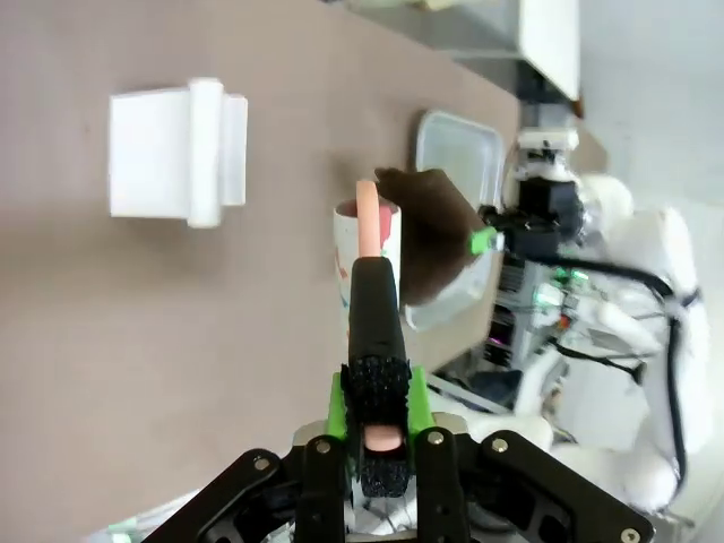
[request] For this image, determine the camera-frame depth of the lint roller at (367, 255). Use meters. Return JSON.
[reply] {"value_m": 0.20}
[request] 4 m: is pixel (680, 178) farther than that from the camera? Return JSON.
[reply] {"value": false}
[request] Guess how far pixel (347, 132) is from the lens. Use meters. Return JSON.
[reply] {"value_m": 0.49}
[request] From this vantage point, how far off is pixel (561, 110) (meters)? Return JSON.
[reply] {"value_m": 3.20}
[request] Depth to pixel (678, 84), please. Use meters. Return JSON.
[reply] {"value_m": 2.34}
